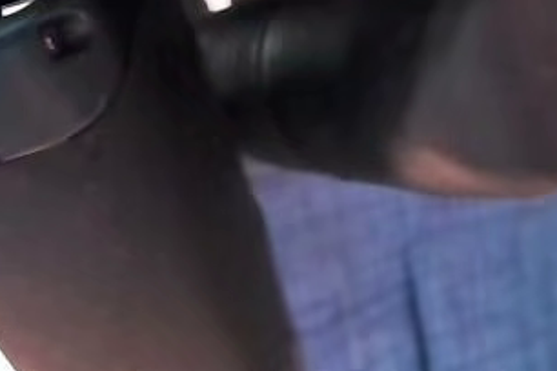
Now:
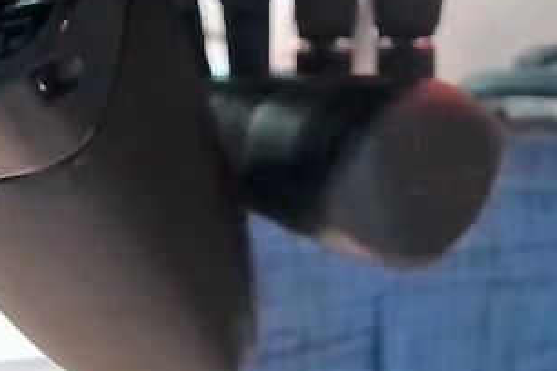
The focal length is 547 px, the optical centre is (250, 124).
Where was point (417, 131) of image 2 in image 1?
moved
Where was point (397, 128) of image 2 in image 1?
moved
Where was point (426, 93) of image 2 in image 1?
moved
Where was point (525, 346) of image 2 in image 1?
out of view
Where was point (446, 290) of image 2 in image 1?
[470, 227]
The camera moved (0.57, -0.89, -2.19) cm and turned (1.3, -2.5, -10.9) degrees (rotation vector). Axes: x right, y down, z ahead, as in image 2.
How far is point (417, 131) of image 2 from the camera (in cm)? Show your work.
Same point in image 1: it moved, so can't triangulate
Estimated depth: about 9.2 cm
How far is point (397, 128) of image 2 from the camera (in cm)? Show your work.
Same point in image 1: it moved, so can't triangulate
Estimated depth: about 9.1 cm
